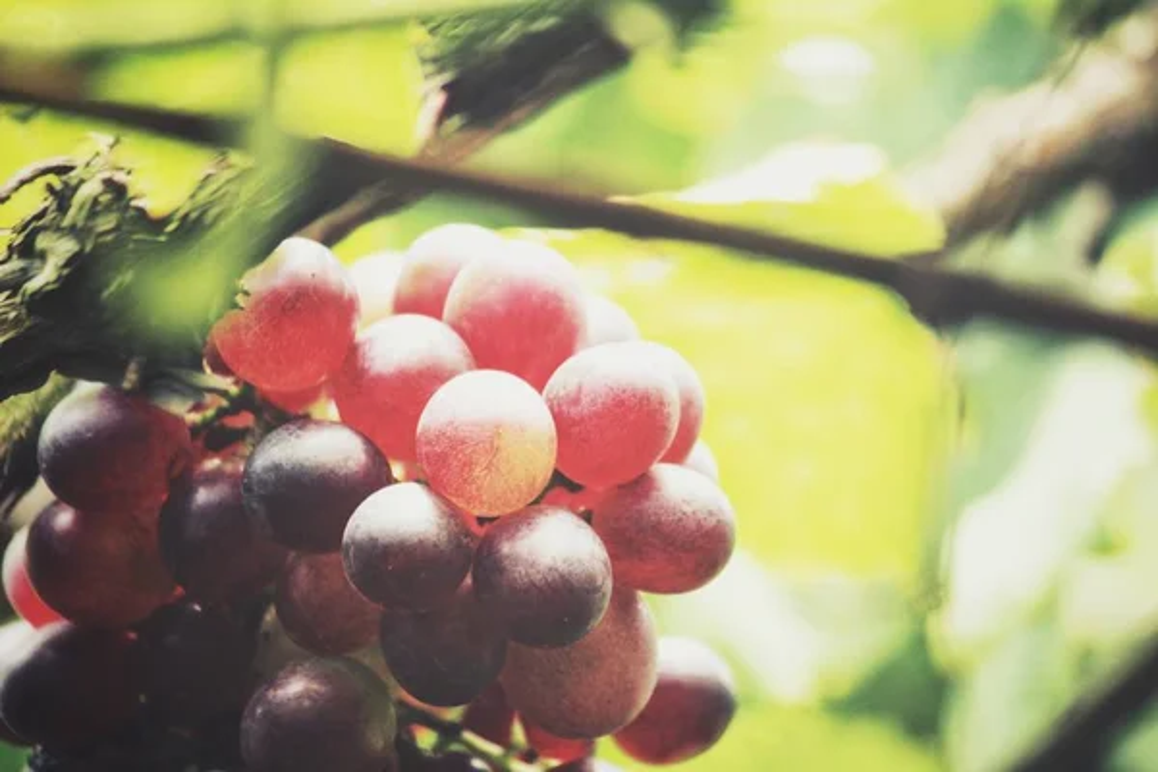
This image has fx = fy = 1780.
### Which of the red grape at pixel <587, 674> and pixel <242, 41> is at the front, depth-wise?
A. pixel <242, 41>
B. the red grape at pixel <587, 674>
A

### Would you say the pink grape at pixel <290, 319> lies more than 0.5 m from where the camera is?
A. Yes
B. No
B

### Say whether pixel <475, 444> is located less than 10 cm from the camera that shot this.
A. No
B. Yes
A

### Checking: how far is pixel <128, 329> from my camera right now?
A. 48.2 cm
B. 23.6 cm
B

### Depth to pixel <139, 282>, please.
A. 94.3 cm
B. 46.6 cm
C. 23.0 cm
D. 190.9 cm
C

